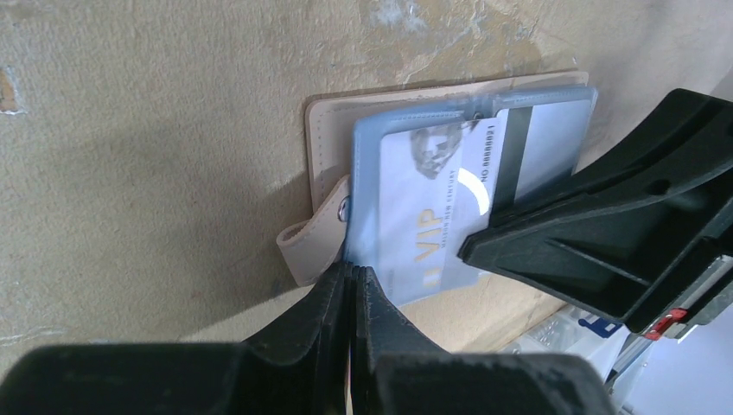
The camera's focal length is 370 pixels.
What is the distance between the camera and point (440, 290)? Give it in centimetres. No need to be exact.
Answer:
It's roughly 18 cm from the lens.
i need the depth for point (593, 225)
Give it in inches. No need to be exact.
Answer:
6 in, roughly.
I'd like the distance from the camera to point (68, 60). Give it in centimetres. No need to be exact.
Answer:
8 cm, roughly.
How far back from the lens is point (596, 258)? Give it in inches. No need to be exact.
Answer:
Maybe 7 in.
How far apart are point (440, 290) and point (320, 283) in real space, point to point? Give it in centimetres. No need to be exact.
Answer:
About 9 cm apart.
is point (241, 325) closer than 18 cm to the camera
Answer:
Yes
